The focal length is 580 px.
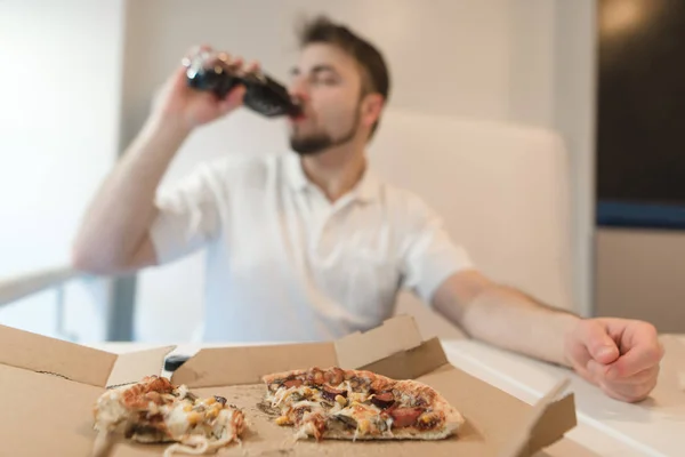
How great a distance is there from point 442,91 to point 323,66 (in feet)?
1.86

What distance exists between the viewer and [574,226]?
1.63m

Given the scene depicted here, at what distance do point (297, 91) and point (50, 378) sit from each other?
813 millimetres

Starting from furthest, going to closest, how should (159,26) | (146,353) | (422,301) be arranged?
(159,26)
(422,301)
(146,353)

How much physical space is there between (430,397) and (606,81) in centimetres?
141

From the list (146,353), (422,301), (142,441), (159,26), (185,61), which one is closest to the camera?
(142,441)

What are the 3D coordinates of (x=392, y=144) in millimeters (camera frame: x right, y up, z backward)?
(111, 187, -1303)

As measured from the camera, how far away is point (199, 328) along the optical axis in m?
1.16

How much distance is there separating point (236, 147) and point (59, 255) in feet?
1.42

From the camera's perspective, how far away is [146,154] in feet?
3.08

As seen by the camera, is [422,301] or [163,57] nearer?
[422,301]

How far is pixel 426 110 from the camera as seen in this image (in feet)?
5.32

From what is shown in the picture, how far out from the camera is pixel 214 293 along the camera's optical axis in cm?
111

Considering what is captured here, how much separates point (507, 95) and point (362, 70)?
24.4 inches

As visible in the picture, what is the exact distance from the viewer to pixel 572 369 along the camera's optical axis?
25.8 inches

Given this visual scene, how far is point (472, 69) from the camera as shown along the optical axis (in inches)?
65.1

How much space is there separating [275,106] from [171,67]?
508 mm

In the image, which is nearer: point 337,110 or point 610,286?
point 337,110

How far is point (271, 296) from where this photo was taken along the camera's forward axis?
1054 millimetres

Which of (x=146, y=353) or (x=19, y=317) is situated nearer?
(x=146, y=353)

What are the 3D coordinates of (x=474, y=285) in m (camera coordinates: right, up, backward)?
(0.22, -0.09, -0.96)

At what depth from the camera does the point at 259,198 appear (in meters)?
1.11

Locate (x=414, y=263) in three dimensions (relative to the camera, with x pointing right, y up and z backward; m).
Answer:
(0.13, -0.06, -1.07)
